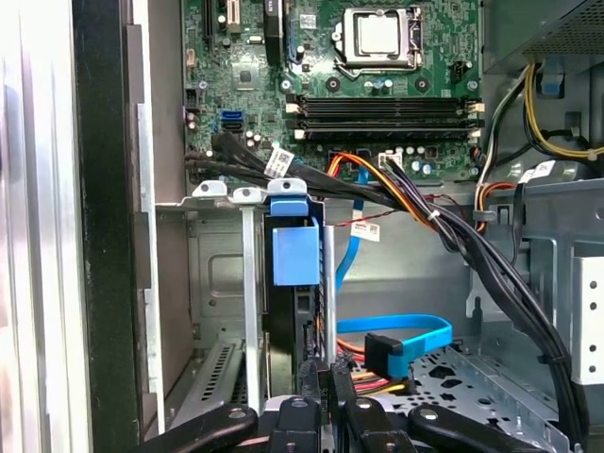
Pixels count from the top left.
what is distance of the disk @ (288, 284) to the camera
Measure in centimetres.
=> 16.9
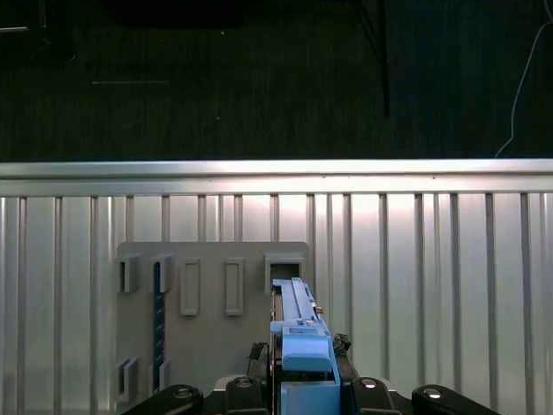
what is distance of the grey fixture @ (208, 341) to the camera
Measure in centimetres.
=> 36.7
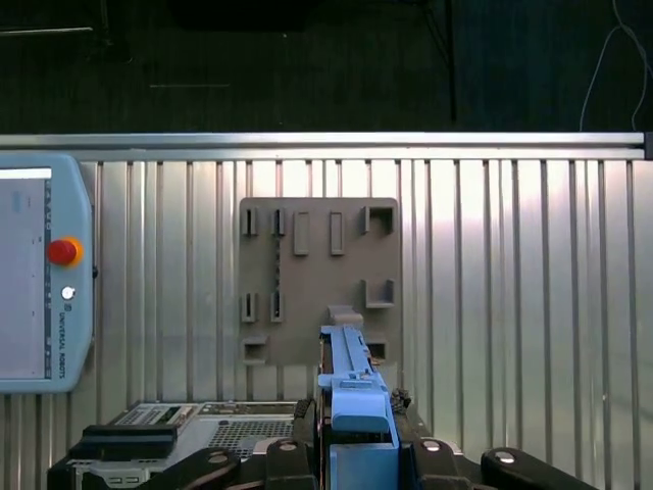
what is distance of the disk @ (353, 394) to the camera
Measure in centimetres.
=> 13.6
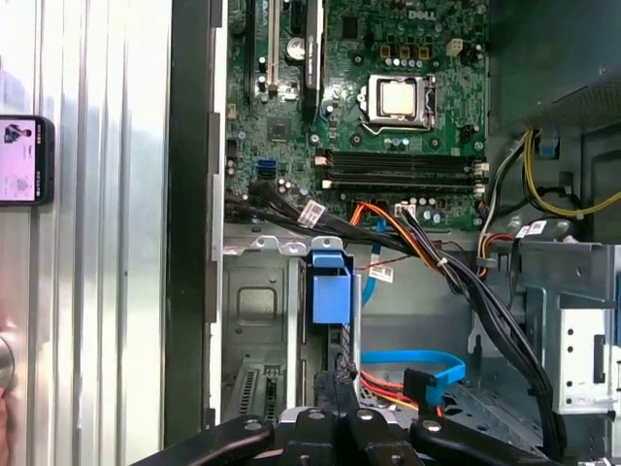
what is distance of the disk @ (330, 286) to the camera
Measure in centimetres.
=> 21.3
